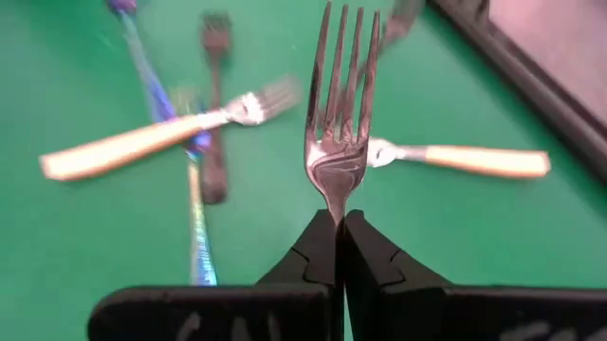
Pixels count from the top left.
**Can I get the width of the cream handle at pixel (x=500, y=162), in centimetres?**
2.2

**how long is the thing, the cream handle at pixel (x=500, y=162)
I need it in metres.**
0.116

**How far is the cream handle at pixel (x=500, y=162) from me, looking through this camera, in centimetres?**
27.0

